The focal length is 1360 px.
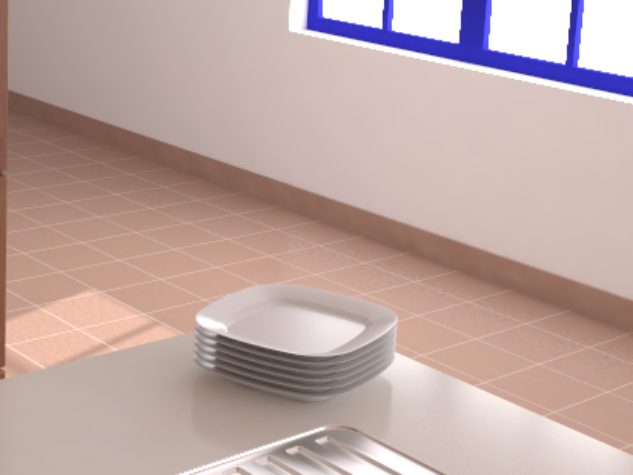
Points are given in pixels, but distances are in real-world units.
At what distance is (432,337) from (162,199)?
1698 mm

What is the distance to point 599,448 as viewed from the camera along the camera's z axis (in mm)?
1586

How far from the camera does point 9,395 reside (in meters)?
1.62

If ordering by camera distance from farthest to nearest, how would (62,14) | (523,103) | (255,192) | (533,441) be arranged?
(62,14)
(255,192)
(523,103)
(533,441)

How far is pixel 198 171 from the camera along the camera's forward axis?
5850 mm

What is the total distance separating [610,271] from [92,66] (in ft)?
9.72

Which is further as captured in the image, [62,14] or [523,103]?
[62,14]

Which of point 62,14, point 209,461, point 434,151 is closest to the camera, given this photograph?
point 209,461

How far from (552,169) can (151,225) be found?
1.55 meters

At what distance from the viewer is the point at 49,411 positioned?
62.4 inches

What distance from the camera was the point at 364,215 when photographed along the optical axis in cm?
513

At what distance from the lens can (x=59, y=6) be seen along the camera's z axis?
6.50 metres

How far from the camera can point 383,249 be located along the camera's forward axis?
500 cm

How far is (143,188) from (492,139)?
1.66 m

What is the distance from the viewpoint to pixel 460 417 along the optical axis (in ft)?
5.39

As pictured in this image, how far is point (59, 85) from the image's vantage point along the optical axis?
6.60 m

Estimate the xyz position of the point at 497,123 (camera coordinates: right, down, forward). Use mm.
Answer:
(608, -385, 4600)

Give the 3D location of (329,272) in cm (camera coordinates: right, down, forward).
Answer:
(4, 12, 471)

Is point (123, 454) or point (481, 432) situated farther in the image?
point (481, 432)

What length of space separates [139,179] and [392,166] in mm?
1289

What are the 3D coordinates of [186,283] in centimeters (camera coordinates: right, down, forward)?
(-43, 15, 450)

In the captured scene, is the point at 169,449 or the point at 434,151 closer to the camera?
the point at 169,449

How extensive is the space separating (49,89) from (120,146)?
66cm
